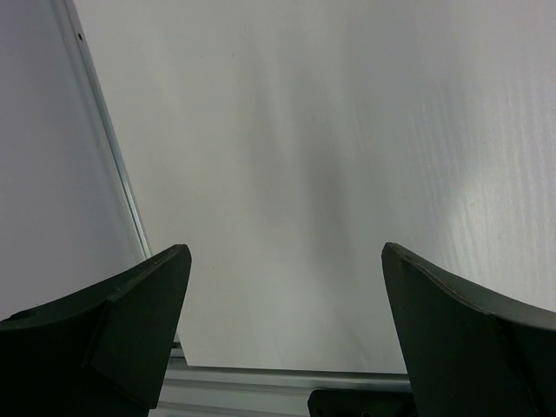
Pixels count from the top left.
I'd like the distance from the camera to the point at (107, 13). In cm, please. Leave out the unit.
27.9
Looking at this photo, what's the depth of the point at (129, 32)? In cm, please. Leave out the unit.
27.5
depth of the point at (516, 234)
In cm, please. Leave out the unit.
20.7
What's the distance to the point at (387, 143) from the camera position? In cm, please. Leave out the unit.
22.2
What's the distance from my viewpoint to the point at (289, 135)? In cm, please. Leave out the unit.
24.6
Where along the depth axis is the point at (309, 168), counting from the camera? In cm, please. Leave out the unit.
24.6
